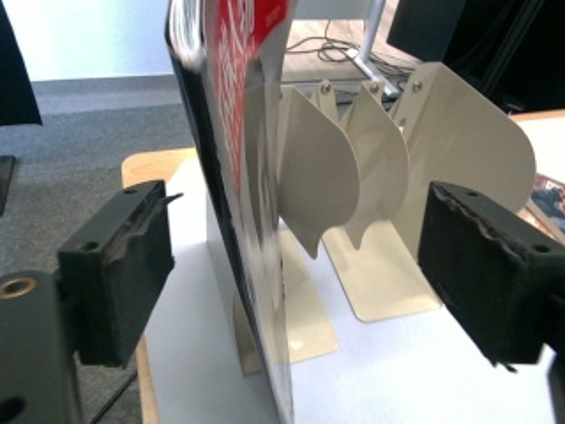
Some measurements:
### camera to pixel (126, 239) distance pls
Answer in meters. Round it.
roughly 0.08 meters

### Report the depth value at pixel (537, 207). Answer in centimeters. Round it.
roughly 43 centimeters

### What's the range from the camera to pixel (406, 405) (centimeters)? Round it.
roughly 29 centimeters

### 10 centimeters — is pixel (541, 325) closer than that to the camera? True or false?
true

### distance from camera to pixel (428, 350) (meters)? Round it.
roughly 0.33 meters

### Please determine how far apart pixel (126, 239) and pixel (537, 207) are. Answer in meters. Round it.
roughly 0.47 meters

